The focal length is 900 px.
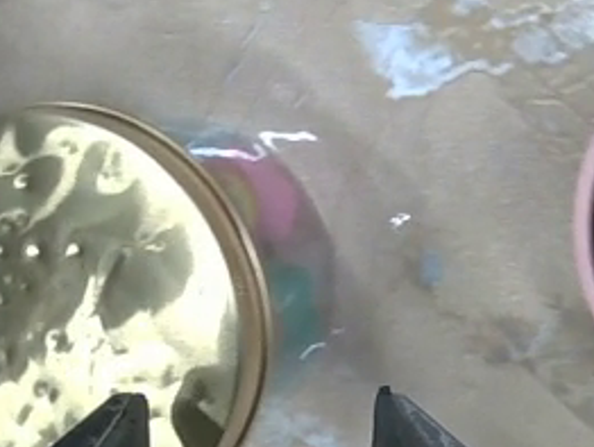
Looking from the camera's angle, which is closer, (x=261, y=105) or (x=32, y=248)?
(x=32, y=248)

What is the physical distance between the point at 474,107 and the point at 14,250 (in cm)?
10.2

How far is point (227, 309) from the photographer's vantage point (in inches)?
6.00

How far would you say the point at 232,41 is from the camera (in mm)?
214

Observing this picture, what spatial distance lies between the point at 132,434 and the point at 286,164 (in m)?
0.103

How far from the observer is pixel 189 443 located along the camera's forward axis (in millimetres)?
157

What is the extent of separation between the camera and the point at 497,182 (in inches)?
7.85

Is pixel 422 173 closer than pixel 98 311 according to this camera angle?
No

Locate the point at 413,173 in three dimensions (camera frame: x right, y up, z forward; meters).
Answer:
(0.026, 0.011, 0.205)

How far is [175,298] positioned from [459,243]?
76 millimetres

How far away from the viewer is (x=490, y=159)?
0.654 feet

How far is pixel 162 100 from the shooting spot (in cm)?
22.1

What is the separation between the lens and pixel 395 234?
0.207 m

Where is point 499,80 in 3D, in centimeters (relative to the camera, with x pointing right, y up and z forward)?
(4.3, 3.0, 19.7)

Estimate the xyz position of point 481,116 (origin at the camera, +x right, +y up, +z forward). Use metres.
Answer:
(0.040, 0.023, 0.199)

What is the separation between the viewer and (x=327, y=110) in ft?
0.685

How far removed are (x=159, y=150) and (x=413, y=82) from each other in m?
0.069

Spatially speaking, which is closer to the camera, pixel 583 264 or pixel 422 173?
pixel 583 264

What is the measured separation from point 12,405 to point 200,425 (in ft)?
0.125

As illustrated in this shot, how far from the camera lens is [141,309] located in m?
0.157

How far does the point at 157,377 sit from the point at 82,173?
38mm
